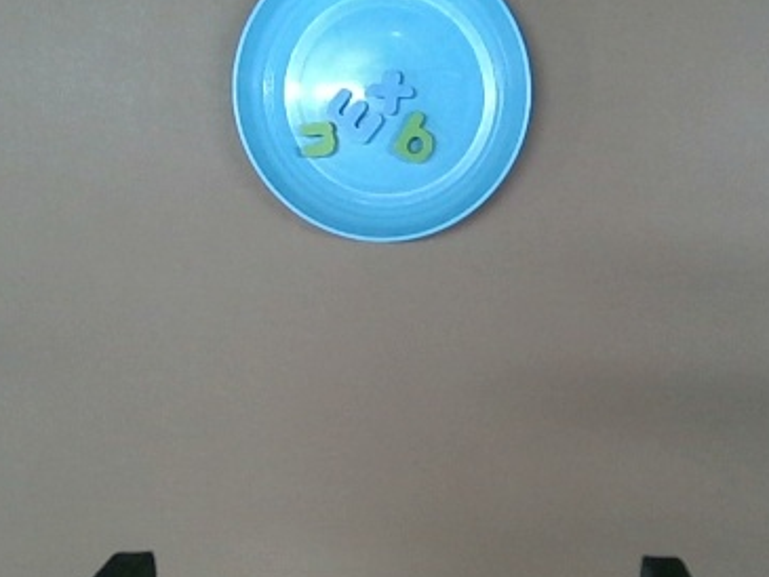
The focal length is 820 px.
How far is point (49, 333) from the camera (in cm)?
59.5
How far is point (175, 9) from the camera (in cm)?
55.9
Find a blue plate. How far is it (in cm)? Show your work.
Pixel: (384, 72)
Endpoints: (234, 89), (529, 89)
Apparent size = 529 − 234 = 295 px
Real size ≈ 19.9 cm
Distance from the camera = focal length × real size / apparent size = 820 × 19.9 / 295 = 55.3 cm
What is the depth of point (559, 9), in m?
0.560
